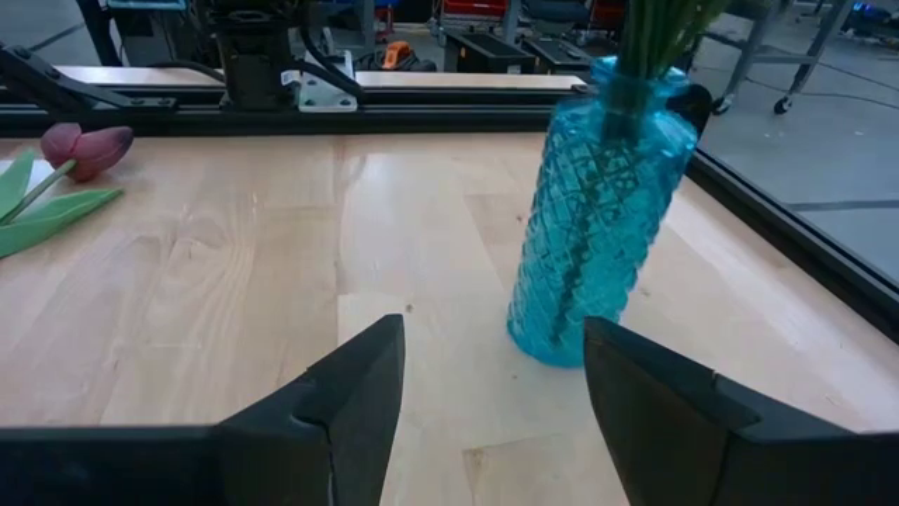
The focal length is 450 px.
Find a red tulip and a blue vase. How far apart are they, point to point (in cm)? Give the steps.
Red tulip: pixel (94, 149), depth ~ 29.8 cm
Blue vase: pixel (620, 146), depth ~ 15.1 cm
Gap in the image plane ~ 29.6 cm
Depth gap = 29.8 - 15.1 = 14.7 cm
Straight-line distance = sqrt(gap in the image plane**2 + depth gap**2) = sqrt(29.6**2 + 14.7**2) = 33.0 cm
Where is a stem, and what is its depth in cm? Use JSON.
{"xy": [70, 163], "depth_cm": 29.4}
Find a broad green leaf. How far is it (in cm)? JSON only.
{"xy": [42, 222], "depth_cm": 25.7}
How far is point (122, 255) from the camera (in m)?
0.255
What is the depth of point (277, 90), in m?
0.381
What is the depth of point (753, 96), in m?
3.439
